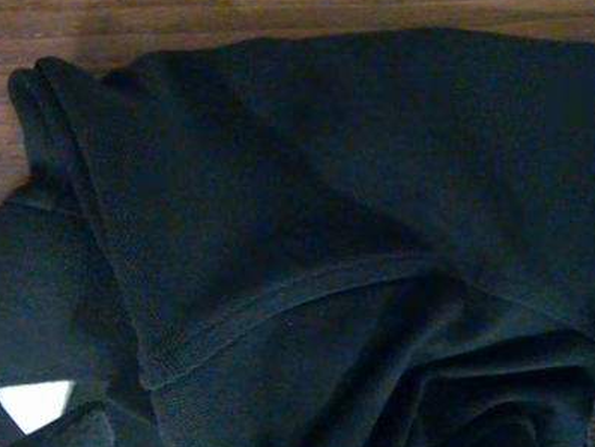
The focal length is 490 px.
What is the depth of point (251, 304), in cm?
12.9
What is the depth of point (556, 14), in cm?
15.6
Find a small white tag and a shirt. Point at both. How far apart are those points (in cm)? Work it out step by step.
Small white tag: at (35, 404), depth ~ 16.2 cm
Shirt: at (474, 179), depth ~ 14.9 cm
Offset in the image plane ~ 16.1 cm
Depth offset = 16.2 - 14.9 = 1.3 cm
Straight-line distance = sqrt(offset in the image plane**2 + depth offset**2) = sqrt(16.1**2 + 1.3**2) = 16.2 cm
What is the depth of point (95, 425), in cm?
8.8
